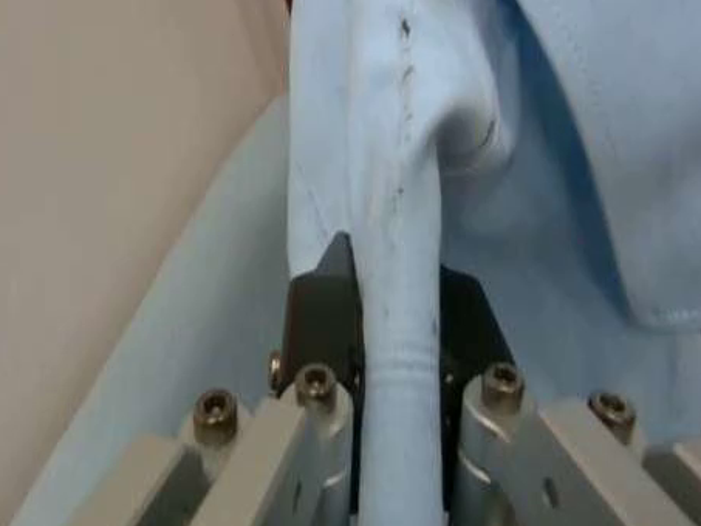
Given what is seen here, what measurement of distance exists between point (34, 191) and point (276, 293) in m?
0.29

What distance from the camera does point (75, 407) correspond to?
529mm

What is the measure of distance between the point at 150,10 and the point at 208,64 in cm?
12.0

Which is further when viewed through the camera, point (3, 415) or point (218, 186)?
point (218, 186)

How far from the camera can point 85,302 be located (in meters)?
0.55

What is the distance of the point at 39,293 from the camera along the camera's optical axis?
49.7 cm

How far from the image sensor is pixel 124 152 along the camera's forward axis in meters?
0.60

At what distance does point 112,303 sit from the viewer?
0.58m

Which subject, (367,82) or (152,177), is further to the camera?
(152,177)

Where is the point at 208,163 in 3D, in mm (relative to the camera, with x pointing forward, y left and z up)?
(751, 216, 113)

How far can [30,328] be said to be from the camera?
1.598ft

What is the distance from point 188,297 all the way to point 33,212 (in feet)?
0.55

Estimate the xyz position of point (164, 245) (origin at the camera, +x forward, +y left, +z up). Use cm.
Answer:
(66.0, 24.9, 1.8)

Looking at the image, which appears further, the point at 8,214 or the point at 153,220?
the point at 153,220

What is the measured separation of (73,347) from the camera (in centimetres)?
53.0

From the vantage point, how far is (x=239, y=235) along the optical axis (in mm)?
641

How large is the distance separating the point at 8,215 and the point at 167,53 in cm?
28.7

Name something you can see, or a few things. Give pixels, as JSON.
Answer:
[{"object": "blue shirt", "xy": [562, 130]}]
